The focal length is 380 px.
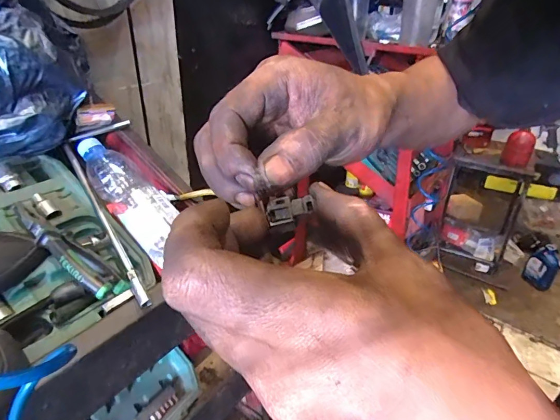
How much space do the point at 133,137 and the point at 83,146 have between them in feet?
0.27

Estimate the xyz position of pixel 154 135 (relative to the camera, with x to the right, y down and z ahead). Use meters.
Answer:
(-0.296, -0.175, 0.900)

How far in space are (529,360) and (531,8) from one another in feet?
4.74

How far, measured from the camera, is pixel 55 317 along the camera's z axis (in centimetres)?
40.5

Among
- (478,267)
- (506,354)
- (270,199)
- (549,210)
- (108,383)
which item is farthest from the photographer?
(549,210)

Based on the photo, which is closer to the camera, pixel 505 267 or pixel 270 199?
pixel 270 199

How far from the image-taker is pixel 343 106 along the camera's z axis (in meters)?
0.20

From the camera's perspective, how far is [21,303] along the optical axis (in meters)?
0.42

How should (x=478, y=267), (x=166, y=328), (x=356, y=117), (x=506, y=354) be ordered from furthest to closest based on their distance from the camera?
1. (x=478, y=267)
2. (x=166, y=328)
3. (x=356, y=117)
4. (x=506, y=354)

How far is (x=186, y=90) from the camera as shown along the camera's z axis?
966mm

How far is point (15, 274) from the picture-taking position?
16.45 inches

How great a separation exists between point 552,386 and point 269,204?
1.55 metres

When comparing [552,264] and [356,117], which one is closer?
[356,117]

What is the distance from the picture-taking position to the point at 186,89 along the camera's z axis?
37.92 inches

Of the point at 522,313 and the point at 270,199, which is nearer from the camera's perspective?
the point at 270,199

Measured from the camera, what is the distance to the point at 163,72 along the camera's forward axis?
2.740 feet

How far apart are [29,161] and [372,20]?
99.3 cm

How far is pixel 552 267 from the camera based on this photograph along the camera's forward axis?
1.58 meters

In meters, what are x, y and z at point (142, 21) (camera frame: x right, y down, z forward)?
(-0.277, -0.382, 0.773)

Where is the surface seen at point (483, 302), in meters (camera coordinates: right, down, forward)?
(0.845, 0.382, 1.555)

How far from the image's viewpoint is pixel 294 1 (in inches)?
40.50

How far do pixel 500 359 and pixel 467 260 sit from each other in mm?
1821

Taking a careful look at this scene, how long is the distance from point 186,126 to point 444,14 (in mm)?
750
